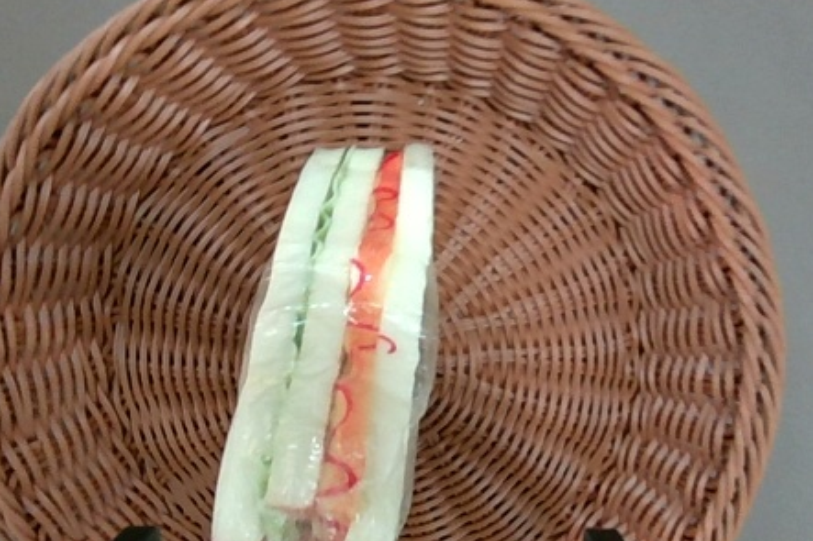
<question>After exchanging the two side halves of this picture, would the right half contain the part of the reddish-brown wicker basket near (79, 230)?</question>
<answer>yes</answer>
<question>From the camera's own point of view, is the reddish-brown wicker basket near (79, 230) toward its left or right?</question>
<answer>left</answer>
